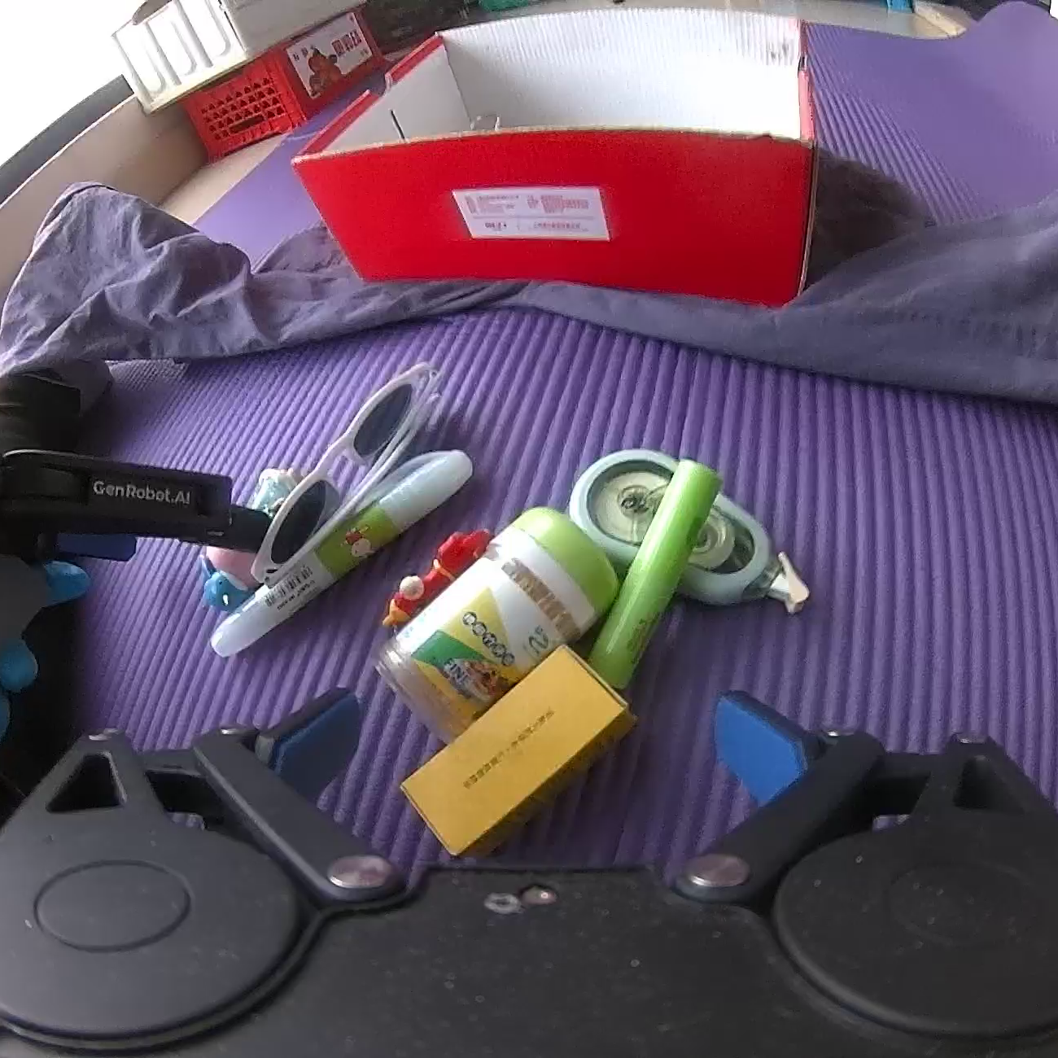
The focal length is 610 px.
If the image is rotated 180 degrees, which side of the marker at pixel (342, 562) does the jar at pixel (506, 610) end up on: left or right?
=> left
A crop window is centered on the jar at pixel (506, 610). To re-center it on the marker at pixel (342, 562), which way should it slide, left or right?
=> left
